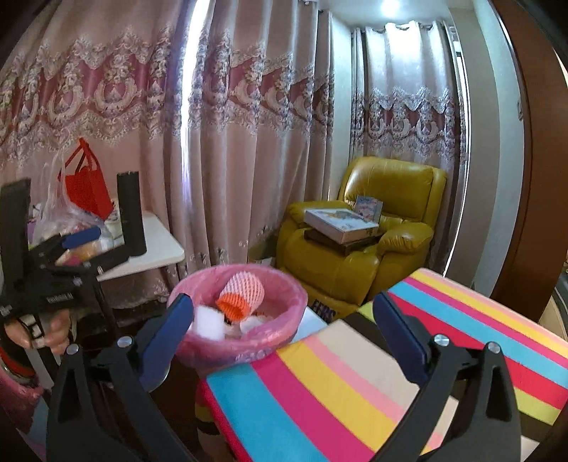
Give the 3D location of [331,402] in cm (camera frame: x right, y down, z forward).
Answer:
(5.9, 21.0, 20.7)

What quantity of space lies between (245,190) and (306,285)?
0.65m

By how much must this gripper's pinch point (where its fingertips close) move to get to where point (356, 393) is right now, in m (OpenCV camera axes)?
(0.094, 0.170, 0.087)

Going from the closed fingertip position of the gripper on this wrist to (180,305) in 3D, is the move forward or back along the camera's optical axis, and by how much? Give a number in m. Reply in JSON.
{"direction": "back", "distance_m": 0.032}

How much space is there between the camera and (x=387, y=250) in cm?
99.9

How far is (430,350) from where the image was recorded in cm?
6.1

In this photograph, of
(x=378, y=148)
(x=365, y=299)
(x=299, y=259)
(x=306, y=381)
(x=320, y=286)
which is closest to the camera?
(x=306, y=381)

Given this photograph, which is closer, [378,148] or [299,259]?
[299,259]

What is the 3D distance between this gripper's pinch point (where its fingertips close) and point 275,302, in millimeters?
335

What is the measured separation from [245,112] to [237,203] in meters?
0.54

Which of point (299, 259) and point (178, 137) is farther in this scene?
point (299, 259)

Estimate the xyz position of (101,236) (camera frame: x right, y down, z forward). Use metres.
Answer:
(-0.467, 0.007, 0.419)

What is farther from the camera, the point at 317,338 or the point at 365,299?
the point at 365,299

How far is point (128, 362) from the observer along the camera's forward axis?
51 mm

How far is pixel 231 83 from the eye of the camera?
3.331 feet

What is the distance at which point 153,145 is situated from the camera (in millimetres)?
815

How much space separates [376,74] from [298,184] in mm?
1340

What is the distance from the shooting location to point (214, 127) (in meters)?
0.97

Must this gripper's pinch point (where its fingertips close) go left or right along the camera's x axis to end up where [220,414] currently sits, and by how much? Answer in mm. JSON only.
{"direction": "left", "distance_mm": 76}

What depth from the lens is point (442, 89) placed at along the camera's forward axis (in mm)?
1103

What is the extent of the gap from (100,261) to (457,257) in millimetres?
1808

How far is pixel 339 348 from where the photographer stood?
0.30 metres

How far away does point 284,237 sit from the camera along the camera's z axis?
1438 millimetres

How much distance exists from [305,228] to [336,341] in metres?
1.05

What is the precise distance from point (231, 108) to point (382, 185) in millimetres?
1166

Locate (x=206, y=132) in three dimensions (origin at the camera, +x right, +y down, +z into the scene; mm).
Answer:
(-388, -511, 971)

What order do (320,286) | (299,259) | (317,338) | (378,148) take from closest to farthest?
(317,338)
(320,286)
(299,259)
(378,148)
